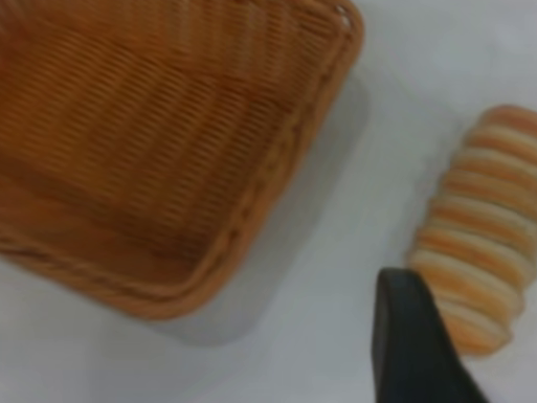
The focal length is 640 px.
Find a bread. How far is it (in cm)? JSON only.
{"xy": [496, 259], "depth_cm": 33.4}
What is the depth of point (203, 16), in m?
0.434
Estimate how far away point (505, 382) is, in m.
0.342
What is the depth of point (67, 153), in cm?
45.1
